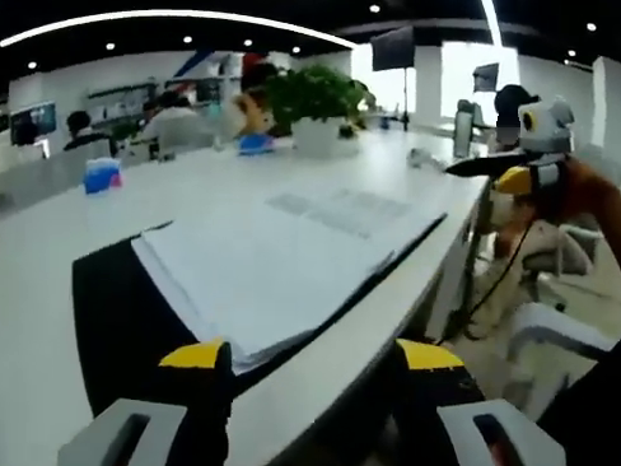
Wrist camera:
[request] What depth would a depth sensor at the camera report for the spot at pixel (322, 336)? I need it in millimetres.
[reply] ~192 mm.
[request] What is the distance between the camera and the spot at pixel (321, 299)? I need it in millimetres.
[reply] ~221 mm.
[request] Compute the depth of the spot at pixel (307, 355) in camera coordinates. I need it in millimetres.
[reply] ~176 mm.
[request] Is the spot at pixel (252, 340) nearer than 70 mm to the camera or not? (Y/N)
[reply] N.
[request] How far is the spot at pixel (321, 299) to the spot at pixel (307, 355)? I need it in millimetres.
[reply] ~56 mm.
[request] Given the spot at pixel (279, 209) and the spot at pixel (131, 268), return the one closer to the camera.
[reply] The spot at pixel (131, 268).
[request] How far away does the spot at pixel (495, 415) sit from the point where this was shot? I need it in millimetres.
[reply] ~51 mm.
